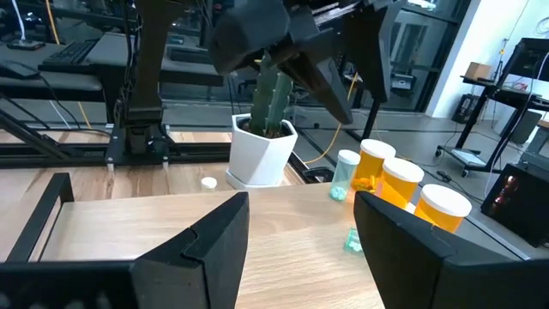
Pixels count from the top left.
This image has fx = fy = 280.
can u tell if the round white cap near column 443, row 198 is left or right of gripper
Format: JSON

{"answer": "right"}

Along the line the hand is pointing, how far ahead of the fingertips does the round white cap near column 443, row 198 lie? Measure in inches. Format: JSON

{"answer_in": 5.6}

